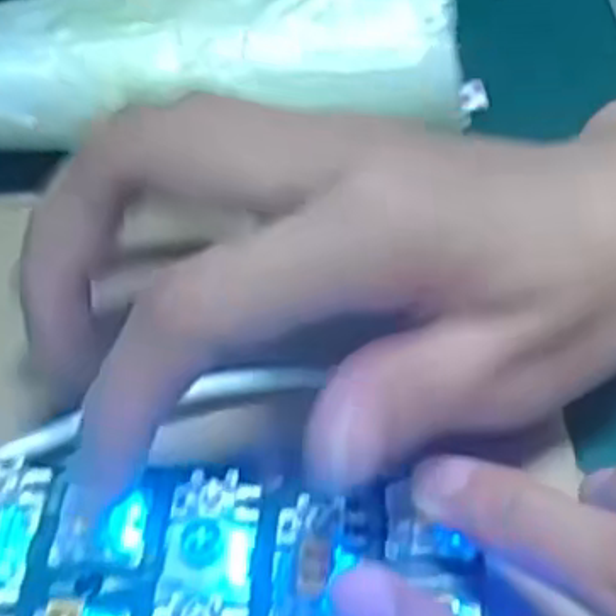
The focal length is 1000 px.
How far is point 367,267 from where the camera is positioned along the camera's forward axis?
0.161 metres

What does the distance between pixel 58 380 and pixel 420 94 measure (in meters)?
0.121

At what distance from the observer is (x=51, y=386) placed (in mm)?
190

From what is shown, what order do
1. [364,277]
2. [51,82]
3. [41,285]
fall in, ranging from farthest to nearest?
1. [51,82]
2. [41,285]
3. [364,277]

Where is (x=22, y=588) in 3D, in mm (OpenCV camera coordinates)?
(-47, 47, 168)

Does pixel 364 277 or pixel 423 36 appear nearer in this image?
pixel 364 277

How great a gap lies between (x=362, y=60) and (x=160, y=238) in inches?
3.93

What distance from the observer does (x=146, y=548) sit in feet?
0.568

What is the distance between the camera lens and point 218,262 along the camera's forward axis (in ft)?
0.519

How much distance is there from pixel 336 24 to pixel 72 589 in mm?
155

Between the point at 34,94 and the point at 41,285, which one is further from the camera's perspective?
the point at 34,94

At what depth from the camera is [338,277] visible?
16.0cm

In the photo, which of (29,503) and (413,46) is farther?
(413,46)

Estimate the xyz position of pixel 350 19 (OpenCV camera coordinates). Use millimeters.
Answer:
(11, -74, 258)

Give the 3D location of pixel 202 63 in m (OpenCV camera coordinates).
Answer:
(-0.026, -0.061, 0.253)

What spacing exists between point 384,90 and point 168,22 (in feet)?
0.189

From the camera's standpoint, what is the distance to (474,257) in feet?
0.542

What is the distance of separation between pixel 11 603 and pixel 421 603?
7.0 cm

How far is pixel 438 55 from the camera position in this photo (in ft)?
0.838

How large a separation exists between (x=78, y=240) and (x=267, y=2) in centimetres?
11.0

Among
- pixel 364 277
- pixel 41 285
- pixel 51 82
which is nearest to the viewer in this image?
pixel 364 277

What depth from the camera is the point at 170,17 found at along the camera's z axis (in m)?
0.261

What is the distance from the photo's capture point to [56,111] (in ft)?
0.818
